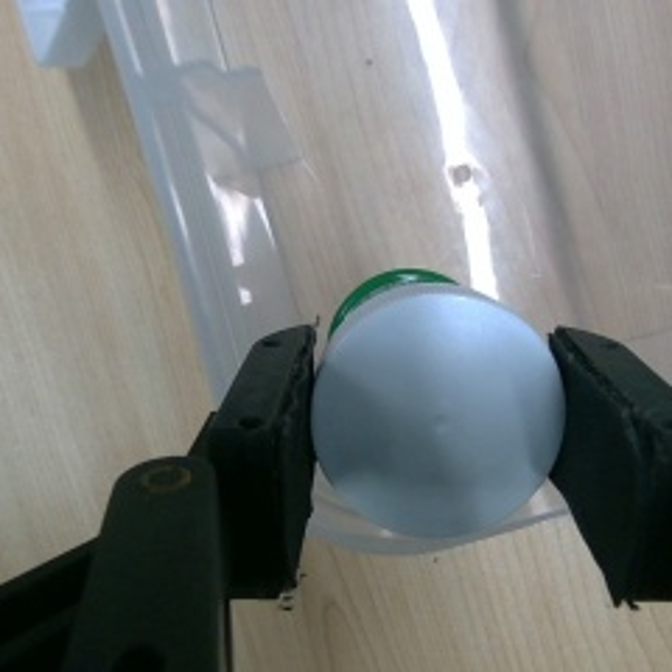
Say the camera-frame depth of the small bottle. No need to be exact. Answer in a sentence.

From where the picture was taken, the small bottle is about 4 in away.

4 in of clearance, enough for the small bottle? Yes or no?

yes

